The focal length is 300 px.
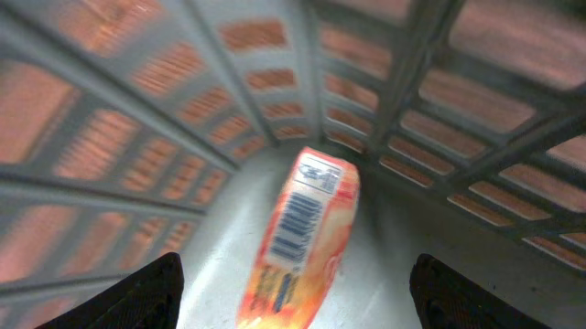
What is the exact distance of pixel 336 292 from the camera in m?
0.15

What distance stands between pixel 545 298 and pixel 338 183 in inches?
4.64

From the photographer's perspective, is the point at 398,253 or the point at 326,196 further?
the point at 398,253

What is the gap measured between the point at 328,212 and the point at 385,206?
0.188ft

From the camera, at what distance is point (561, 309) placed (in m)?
0.14

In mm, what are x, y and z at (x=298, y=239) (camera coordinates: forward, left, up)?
(112, -1, -28)

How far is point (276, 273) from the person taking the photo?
10.9 centimetres

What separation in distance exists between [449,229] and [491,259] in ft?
0.08

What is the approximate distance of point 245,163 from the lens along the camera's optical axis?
169 mm

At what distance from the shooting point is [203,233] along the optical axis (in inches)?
6.51

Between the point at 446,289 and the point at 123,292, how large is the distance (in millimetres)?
79

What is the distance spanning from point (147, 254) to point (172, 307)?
0.05m

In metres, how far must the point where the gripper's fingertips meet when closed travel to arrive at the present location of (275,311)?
0.02

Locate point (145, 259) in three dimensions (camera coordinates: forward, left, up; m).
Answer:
(0.139, 0.070, -0.044)

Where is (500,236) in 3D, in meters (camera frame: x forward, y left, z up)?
(0.147, -0.103, -0.036)

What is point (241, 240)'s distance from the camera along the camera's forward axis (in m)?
0.17

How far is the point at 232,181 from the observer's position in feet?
0.55

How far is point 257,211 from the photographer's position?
17.1 centimetres

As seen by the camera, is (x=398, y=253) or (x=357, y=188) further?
(x=398, y=253)

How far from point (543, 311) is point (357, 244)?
0.09 metres

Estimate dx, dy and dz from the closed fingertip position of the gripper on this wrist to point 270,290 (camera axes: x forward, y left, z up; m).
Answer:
(0.013, 0.008, -0.012)

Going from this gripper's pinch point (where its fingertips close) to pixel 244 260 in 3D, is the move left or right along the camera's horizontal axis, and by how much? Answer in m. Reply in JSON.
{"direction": "left", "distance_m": 0.027}

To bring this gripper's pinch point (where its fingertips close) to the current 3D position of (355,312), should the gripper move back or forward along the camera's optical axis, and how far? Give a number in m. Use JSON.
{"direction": "forward", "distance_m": 0.057}

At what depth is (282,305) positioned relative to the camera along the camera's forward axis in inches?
4.22
